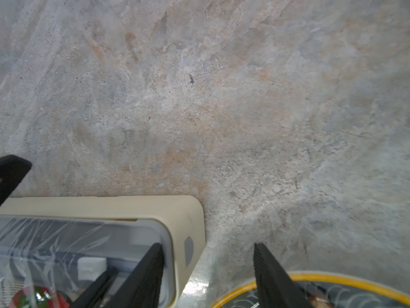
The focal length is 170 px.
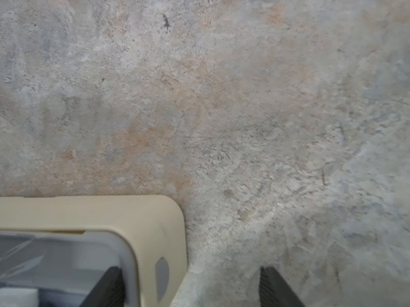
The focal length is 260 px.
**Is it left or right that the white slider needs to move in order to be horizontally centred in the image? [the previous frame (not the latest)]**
Right

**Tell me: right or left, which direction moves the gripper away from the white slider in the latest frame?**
Right

